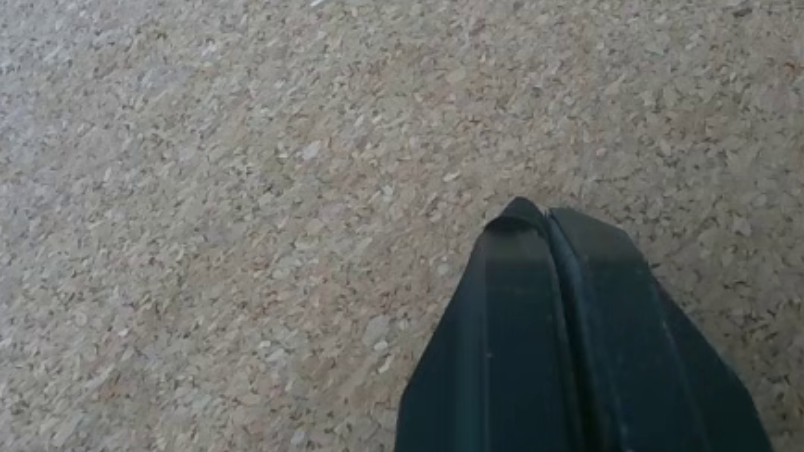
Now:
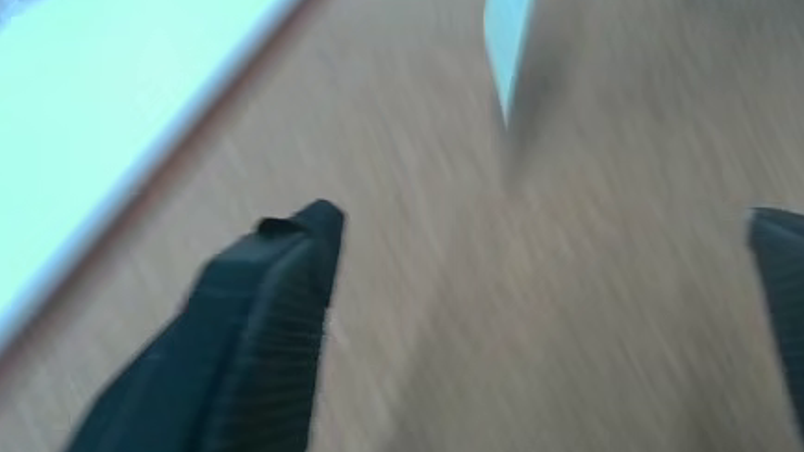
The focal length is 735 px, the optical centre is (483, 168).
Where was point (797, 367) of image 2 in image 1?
on the gripper
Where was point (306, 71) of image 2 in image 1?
out of view
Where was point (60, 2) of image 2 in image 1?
out of view
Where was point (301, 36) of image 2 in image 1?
out of view
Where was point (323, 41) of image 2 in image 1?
out of view
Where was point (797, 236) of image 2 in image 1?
on the gripper
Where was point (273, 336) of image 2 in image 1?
on the gripper
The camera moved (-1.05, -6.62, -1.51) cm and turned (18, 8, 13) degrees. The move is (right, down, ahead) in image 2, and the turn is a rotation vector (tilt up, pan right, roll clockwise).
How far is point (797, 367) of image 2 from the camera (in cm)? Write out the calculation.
In image 1: it moves with the camera, so can't triangulate
Depth by eye ≈ 9.1 cm
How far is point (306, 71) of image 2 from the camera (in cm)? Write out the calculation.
In image 1: out of view, so can't triangulate
Depth by eye ≈ 29.7 cm
